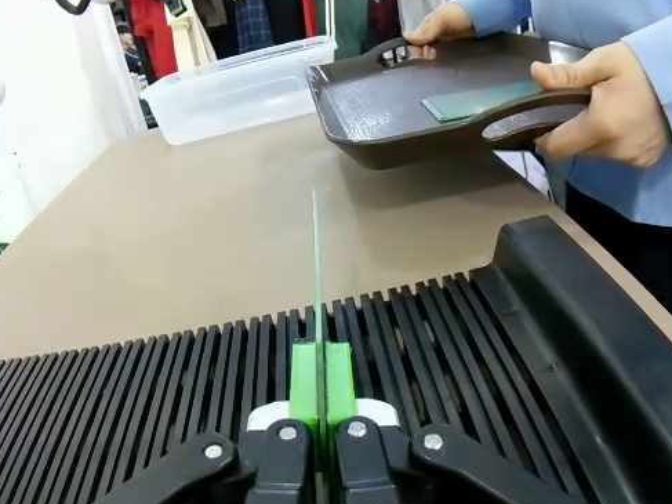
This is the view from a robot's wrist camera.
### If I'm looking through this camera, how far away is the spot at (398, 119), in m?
Maybe 0.457 meters.

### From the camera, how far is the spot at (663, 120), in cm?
It's 28.0 centimeters away.

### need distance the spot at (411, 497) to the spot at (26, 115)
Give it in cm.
The distance is about 216.9 centimeters.

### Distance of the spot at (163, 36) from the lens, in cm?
I'd estimate 183.9 centimeters.

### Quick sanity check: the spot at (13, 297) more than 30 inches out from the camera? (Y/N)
N

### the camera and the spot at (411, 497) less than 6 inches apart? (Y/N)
Y

